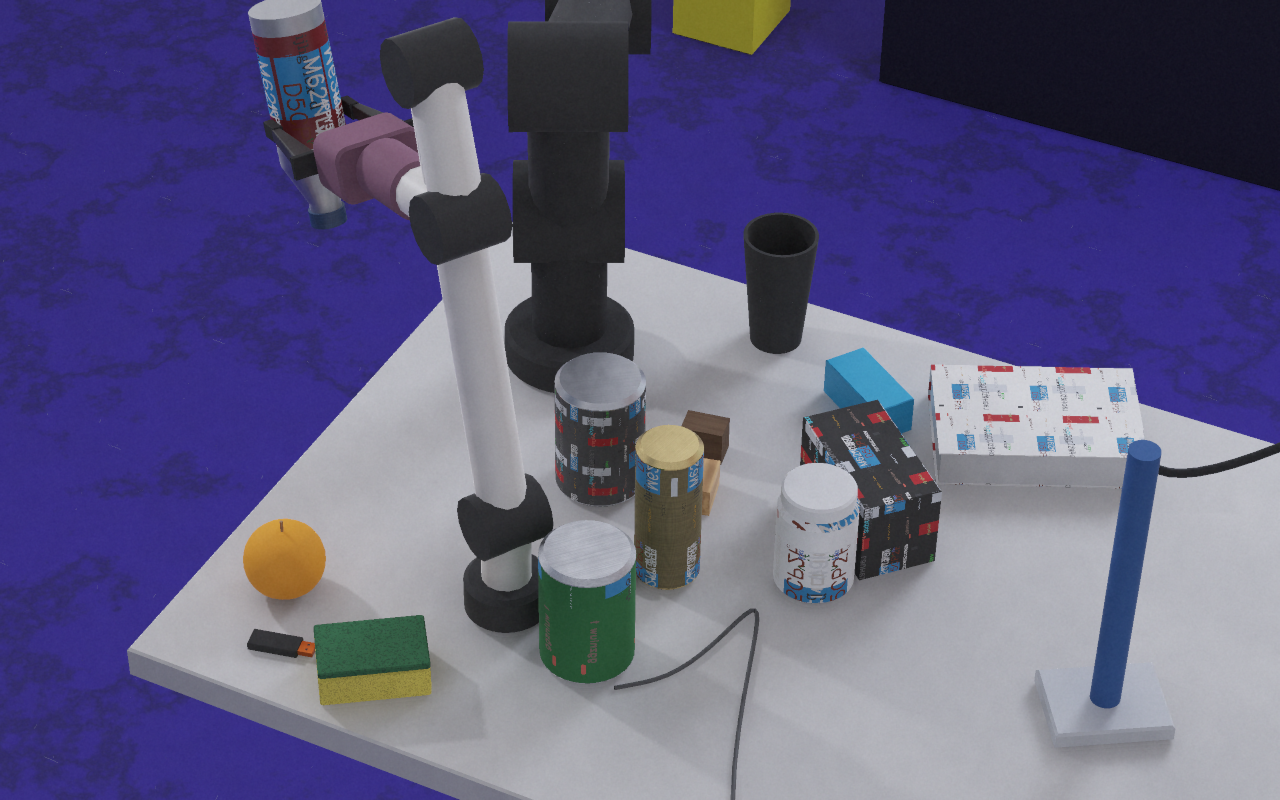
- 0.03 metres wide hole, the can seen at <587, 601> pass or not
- no
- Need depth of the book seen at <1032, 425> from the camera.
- 2.43 metres
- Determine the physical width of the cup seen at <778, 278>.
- 0.05 metres
